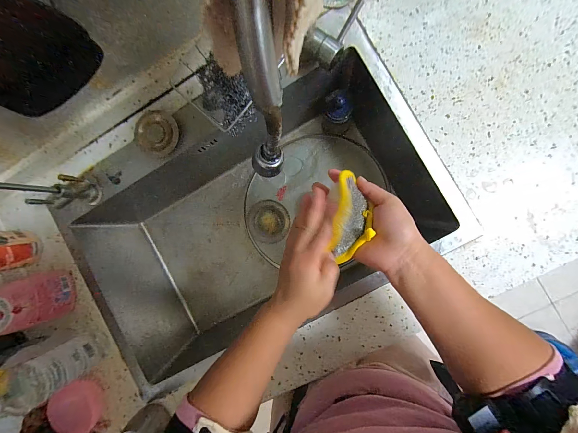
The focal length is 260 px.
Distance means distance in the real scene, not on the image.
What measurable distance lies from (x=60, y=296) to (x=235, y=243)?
0.36 meters

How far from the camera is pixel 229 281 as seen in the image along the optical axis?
67.7 cm

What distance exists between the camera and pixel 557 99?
15.57 inches

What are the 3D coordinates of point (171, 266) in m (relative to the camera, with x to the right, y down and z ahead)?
(-0.316, 0.136, 0.698)

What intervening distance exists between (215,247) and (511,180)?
623 millimetres

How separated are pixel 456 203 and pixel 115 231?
677mm

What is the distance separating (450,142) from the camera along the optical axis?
1.372 ft

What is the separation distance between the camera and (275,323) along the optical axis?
0.31m

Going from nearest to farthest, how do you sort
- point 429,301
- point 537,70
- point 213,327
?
point 429,301
point 537,70
point 213,327

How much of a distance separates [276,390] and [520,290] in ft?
3.97

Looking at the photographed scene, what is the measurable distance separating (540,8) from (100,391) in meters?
0.99

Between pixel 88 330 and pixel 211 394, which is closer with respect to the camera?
pixel 211 394

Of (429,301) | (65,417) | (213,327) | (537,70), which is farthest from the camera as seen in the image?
(213,327)

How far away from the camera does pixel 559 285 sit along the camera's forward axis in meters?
1.06

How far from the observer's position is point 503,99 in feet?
1.33

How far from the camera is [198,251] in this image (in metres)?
0.69

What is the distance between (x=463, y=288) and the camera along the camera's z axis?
264 millimetres

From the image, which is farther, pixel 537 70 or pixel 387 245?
pixel 537 70

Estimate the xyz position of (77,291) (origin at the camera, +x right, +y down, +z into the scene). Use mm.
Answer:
(-423, 149, 519)

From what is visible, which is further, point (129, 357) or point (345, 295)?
point (129, 357)

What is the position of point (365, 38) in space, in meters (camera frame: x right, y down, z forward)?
(0.126, -0.293, 0.428)

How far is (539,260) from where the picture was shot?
1.318 ft

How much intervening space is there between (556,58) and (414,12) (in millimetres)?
225
